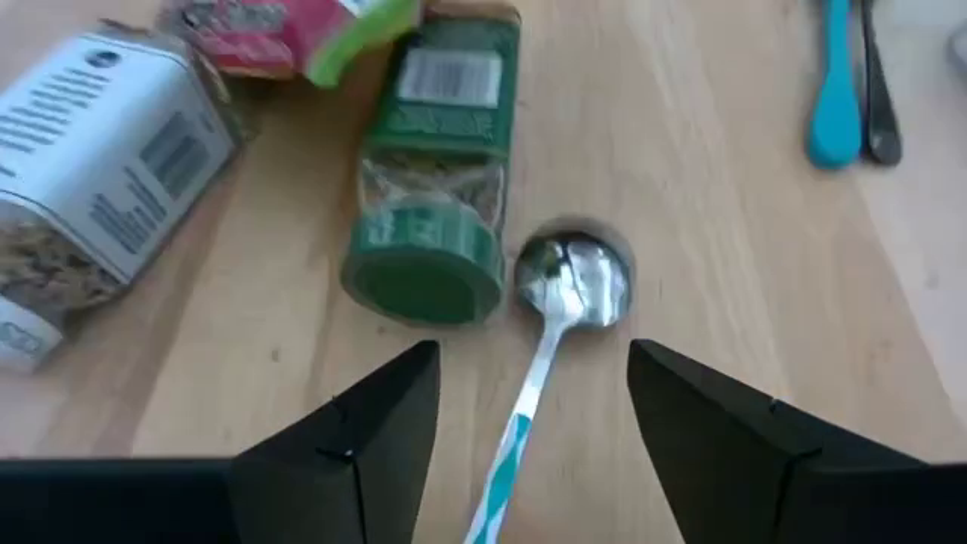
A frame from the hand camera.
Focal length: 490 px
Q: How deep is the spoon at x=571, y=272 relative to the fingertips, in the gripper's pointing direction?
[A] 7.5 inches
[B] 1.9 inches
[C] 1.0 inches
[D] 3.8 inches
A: [B] 1.9 inches
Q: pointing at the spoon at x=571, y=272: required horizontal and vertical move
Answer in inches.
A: Right: 0.6 inches, up: 0.1 inches.
